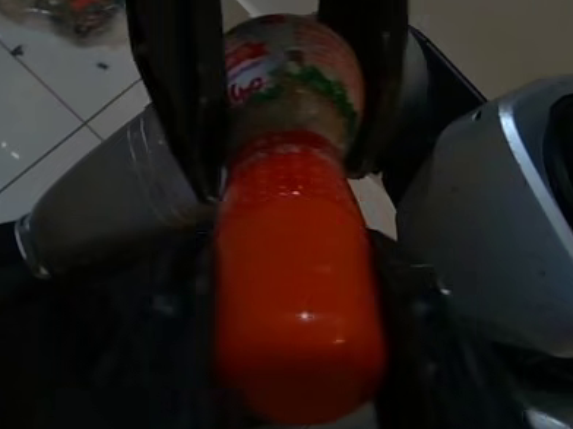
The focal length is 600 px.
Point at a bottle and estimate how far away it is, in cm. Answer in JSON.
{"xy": [298, 331], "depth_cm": 7.9}
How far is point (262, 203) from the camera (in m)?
0.10
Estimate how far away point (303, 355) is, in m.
0.08
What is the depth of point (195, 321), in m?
0.08
